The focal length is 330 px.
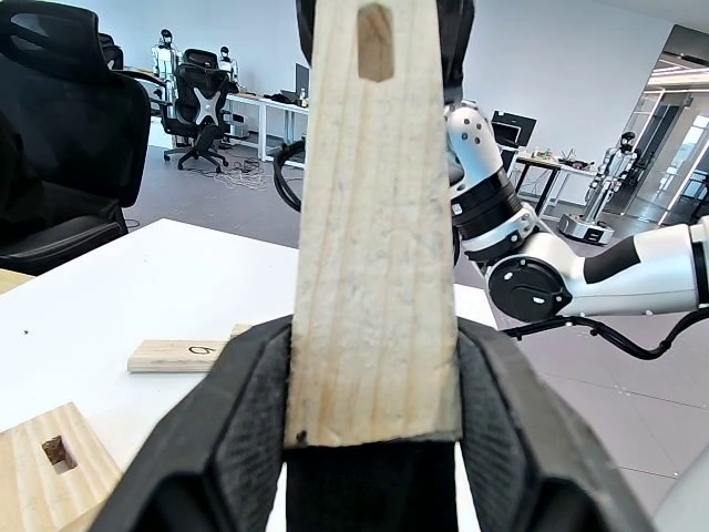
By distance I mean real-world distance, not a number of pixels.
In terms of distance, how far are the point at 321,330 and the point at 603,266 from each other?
12.61 inches

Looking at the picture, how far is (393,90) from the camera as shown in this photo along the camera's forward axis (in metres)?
0.093

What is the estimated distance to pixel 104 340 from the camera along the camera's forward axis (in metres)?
0.395

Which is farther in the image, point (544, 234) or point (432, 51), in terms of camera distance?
point (544, 234)

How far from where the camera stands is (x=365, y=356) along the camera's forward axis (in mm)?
78

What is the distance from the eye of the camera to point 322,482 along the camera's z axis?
7.8 cm

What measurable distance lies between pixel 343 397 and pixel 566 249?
1.074ft

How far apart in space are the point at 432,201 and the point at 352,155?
25 millimetres

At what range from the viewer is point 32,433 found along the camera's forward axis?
10.73 inches

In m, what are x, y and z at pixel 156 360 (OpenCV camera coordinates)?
(-0.225, 0.076, 0.366)

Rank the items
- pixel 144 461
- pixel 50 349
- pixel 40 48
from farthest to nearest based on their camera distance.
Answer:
pixel 40 48, pixel 50 349, pixel 144 461

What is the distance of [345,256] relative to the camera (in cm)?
8.4

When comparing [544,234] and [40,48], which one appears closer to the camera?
[544,234]

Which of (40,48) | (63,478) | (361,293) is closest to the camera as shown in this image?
(361,293)

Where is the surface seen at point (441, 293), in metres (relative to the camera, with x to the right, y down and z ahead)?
(0.019, 0.001, 0.081)

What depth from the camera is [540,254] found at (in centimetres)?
31.4

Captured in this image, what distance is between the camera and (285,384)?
78 millimetres

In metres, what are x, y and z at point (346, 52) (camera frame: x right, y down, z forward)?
(-0.005, -0.068, 0.095)

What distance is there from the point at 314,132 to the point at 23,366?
1.435 ft

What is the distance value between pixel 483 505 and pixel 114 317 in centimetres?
50.1

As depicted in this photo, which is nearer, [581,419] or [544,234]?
[581,419]

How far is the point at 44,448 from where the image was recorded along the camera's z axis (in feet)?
0.867

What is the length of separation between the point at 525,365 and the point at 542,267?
0.279 meters
